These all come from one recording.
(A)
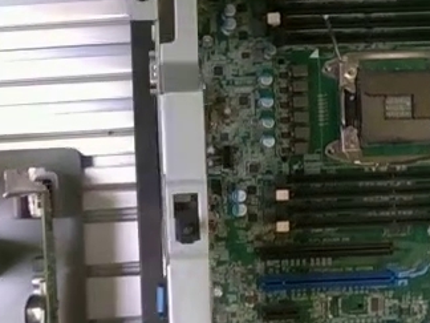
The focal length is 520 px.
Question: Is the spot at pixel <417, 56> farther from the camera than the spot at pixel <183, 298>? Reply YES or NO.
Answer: YES.

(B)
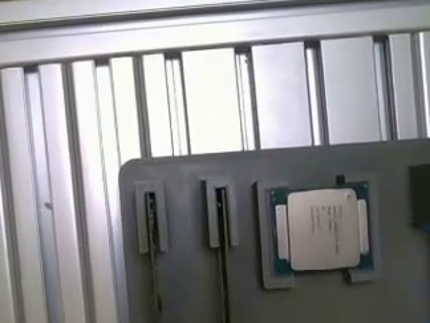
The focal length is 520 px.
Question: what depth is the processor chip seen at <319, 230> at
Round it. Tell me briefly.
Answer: About 28 centimetres.

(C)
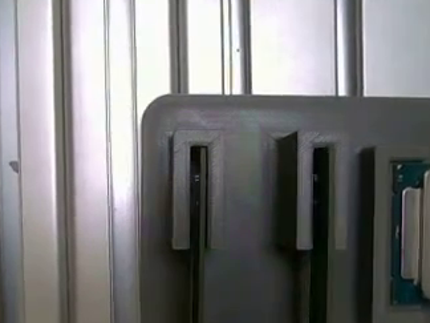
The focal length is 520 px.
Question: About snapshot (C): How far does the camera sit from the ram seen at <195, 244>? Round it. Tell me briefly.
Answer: Around 16 centimetres.

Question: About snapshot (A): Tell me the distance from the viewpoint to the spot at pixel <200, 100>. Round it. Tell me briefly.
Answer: 21 centimetres, roughly.

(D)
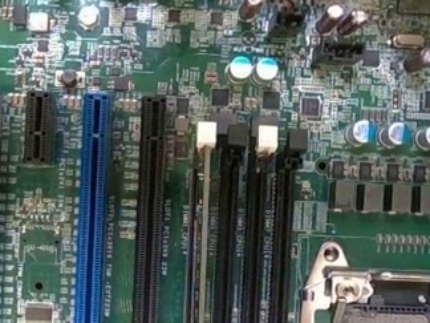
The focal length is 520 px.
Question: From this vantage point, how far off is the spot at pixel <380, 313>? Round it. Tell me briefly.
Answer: Approximately 20 centimetres.

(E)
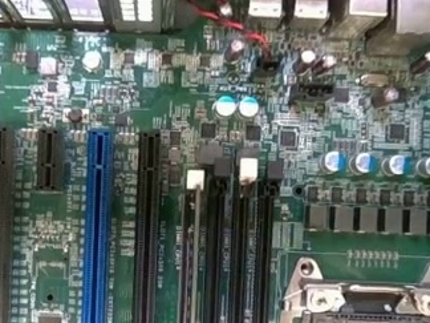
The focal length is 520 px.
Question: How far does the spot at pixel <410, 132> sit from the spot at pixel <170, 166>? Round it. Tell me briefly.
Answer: My estimate is 10 centimetres.

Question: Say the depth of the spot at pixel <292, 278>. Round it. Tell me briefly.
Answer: About 22 centimetres.

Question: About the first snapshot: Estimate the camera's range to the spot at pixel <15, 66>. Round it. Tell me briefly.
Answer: It's roughly 37 centimetres from the lens.

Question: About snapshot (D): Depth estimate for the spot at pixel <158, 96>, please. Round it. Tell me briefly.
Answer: Close to 19 centimetres.

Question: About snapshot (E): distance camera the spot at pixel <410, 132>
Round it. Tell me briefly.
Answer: Maybe 23 centimetres.

